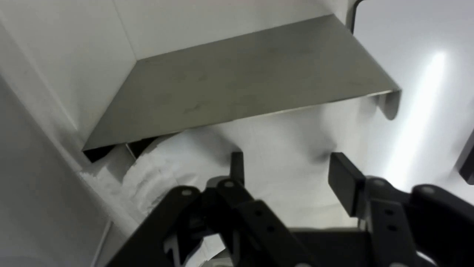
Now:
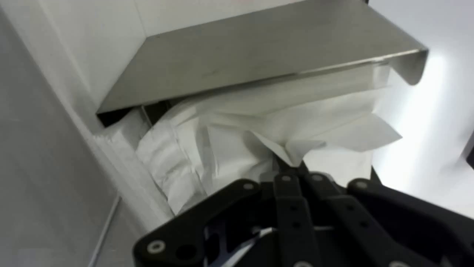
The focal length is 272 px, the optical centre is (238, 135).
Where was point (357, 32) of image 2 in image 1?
[336, 65]
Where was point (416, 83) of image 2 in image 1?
[393, 118]
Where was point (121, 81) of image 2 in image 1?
[109, 112]
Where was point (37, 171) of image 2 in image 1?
[25, 210]
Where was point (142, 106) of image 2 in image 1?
[126, 143]
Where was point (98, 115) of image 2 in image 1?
[84, 152]
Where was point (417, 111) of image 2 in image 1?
[408, 126]
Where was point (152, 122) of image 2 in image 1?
[135, 156]
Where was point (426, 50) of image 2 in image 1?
[399, 90]
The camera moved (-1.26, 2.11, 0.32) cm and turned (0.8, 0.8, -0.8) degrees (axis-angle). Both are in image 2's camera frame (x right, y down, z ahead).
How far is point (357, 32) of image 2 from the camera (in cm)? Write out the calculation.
Same point in image 1: (336, 65)
Lens distortion: small
Without the rotation = (336, 65) rotated by (-0.8, -0.8, 0.8) degrees = (332, 71)
Parallax in y = 71 - 32 = 39 px
Pixels from centre = 71 - 135 = -64 px
Depth = (focal length × move down - pixels from centre × move ahead) / parallax = (272 × 2.11 - (-64) × 0.32) / 39 = (573.92 - (-20.48)) / 39 = 594.4 / 39 = 15.2 cm
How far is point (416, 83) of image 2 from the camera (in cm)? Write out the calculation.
Same point in image 1: (393, 118)
Lens distortion: small
Without the rotation = (393, 118) rotated by (-0.8, -0.8, 0.8) degrees = (388, 124)
Parallax in y = 124 - 83 = 41 px
Pixels from centre = 124 - 135 = -11 px
Depth = (focal length × move down - pixels from centre × move ahead) / parallax = (272 × 2.11 - (-11) × 0.32) / 41 = (573.92 - (-3.52)) / 41 = 577.44 / 41 = 14.1 cm
